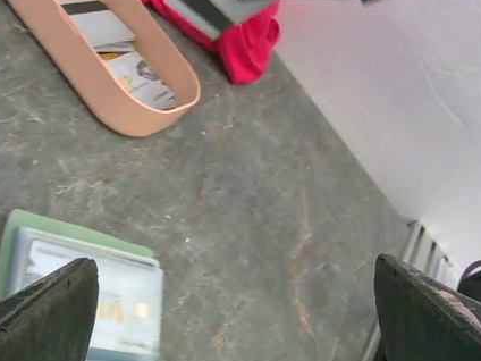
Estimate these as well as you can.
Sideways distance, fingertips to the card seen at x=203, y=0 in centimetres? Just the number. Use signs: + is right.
-1.9
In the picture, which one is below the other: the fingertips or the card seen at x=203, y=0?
the fingertips
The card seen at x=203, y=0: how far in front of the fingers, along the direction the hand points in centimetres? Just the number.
20.7
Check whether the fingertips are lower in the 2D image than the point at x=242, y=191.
yes
